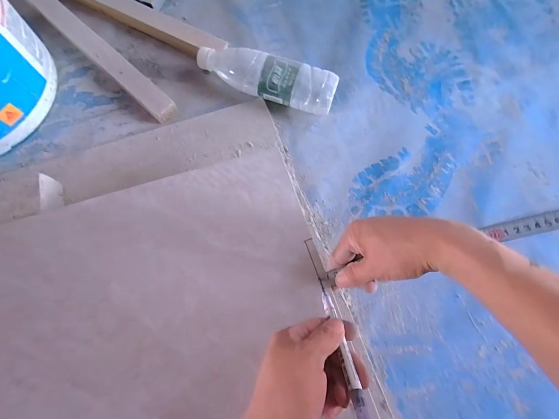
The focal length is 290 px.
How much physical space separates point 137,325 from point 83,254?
4.29 inches

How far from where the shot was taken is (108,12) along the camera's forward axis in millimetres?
524

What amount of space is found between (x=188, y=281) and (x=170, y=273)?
23mm

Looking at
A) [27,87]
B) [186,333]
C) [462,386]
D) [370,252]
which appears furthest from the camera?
[27,87]

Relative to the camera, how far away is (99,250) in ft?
1.119

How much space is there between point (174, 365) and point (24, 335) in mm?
172

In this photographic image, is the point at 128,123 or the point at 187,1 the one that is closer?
the point at 128,123

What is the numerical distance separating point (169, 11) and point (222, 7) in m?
0.099

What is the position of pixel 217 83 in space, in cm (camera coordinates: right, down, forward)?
(-10.8, -21.8, 49.5)

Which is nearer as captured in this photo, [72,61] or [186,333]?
[186,333]

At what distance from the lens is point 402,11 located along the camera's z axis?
0.549 m

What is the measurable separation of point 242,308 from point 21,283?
256mm

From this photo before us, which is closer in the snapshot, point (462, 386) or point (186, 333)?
point (186, 333)

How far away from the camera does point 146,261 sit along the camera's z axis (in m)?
0.337

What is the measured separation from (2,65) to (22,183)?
0.164 meters

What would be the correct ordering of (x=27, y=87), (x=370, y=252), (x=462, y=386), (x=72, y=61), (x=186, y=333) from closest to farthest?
(x=370, y=252) → (x=186, y=333) → (x=462, y=386) → (x=27, y=87) → (x=72, y=61)

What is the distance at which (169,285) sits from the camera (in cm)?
33.0

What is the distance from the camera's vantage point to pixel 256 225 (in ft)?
1.176

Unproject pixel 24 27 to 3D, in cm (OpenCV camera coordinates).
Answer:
(-38.6, -27.6, 43.3)

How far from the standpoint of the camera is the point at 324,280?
336 millimetres

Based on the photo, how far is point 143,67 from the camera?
19.70 inches

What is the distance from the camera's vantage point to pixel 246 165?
0.380m

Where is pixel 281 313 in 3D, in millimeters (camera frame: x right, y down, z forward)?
(2, 118, 324)
